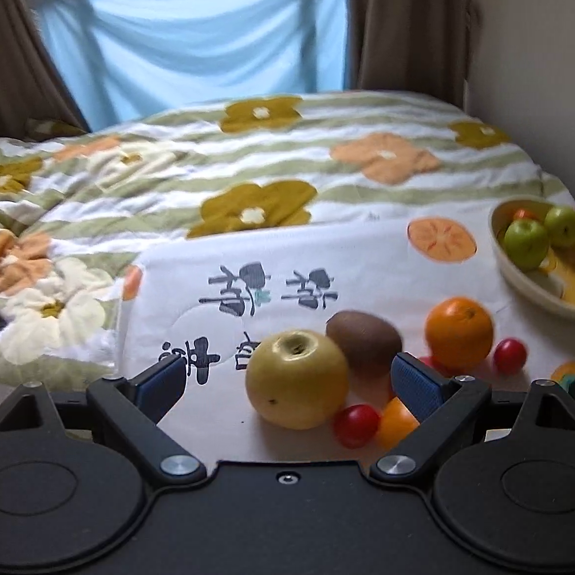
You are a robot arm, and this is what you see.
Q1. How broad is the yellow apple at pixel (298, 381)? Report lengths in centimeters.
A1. 7.1

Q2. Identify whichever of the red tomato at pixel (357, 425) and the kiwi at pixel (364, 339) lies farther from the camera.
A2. kiwi

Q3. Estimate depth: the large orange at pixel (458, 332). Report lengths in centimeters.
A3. 25.6

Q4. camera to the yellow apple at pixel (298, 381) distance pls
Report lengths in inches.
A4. 8.9

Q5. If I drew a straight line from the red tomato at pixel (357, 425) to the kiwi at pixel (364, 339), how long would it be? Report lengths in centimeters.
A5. 6.8

